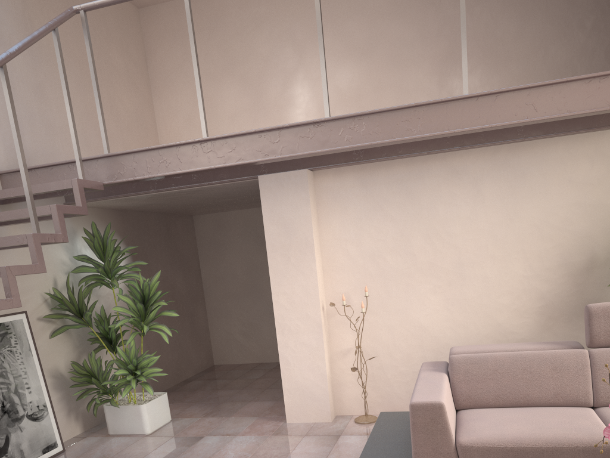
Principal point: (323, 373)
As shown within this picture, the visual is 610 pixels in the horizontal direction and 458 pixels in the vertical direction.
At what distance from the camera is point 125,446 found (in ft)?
14.6

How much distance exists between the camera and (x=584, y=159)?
380 centimetres

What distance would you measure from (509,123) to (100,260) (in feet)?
11.5

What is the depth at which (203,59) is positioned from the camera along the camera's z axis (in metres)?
6.06

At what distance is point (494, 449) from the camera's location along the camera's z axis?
2.77m

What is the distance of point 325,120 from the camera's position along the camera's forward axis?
3.46 metres

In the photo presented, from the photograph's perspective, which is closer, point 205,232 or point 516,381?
point 516,381

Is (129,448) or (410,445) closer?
(410,445)

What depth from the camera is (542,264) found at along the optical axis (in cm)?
403

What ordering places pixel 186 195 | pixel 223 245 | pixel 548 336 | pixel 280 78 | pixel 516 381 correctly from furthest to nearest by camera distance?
pixel 223 245 → pixel 280 78 → pixel 186 195 → pixel 548 336 → pixel 516 381

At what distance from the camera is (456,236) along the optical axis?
413 centimetres

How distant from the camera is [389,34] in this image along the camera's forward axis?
218 inches

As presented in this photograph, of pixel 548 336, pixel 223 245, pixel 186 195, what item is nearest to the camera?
pixel 548 336

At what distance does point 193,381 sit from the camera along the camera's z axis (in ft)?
21.9

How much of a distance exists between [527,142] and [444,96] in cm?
208

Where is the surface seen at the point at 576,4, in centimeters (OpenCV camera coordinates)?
(239, -348, 510)

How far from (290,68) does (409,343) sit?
354 centimetres

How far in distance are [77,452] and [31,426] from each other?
1.38 ft

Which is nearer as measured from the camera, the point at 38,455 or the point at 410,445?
the point at 410,445

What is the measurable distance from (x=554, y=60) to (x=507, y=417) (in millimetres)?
4132

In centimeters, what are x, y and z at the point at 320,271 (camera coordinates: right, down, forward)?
(-3, -83, 437)

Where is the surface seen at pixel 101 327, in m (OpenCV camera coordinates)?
(-1.96, -0.41, 4.77)

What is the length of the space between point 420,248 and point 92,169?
8.31ft
